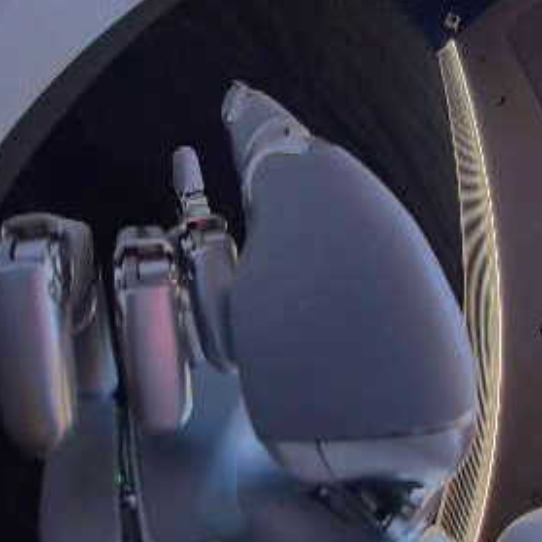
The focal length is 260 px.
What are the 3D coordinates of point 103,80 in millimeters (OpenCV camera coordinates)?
(-203, -173, 236)

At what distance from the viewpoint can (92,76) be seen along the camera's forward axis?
220 mm

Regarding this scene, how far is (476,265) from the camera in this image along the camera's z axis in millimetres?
1488

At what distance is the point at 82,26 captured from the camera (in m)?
0.144

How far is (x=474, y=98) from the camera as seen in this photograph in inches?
64.95

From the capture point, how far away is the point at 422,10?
1.821 metres

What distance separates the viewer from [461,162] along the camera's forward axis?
1.732m

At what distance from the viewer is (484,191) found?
4.957 ft

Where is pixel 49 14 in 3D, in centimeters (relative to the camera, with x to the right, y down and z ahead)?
(-15.8, -13.4, 10.2)

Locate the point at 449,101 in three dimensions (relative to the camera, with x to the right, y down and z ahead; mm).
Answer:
(1726, -1183, 1908)

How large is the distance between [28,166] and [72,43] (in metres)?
0.114

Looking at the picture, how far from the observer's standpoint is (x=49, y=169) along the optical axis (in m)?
0.203

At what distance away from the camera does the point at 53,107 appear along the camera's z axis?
0.188 m
